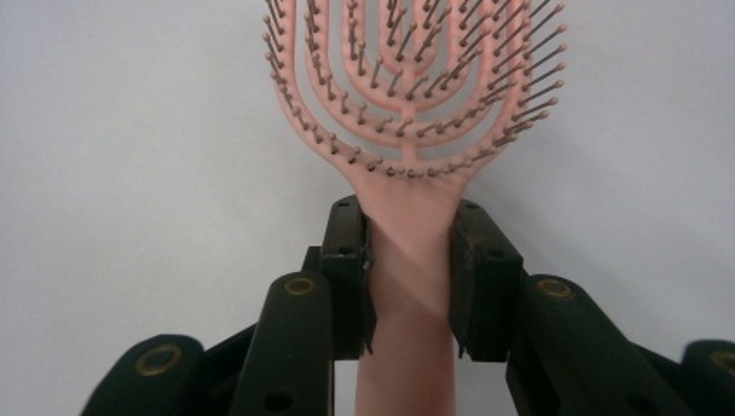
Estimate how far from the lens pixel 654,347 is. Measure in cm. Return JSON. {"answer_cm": 15.7}
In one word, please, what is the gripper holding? Hairbrush
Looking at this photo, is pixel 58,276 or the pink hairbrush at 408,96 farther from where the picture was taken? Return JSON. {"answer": "pixel 58,276"}
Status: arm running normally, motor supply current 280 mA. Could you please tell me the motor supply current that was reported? 280 mA
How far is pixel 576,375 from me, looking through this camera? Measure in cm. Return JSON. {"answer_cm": 5.0}
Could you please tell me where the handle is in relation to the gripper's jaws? Between the two jaws
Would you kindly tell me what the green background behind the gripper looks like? The background is actually a plain pale grey or white, not green.
